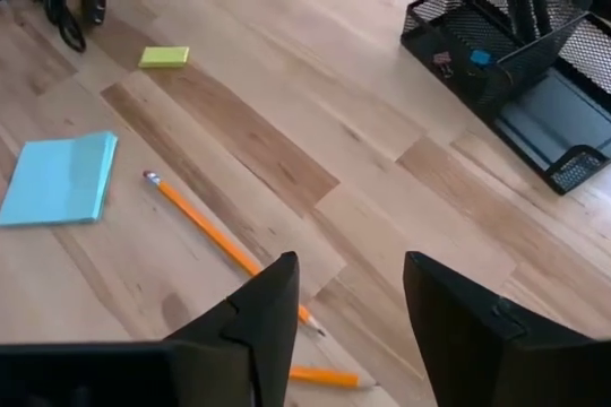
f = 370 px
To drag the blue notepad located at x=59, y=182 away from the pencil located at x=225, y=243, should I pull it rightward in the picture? no
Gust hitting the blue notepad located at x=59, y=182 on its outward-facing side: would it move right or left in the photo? right
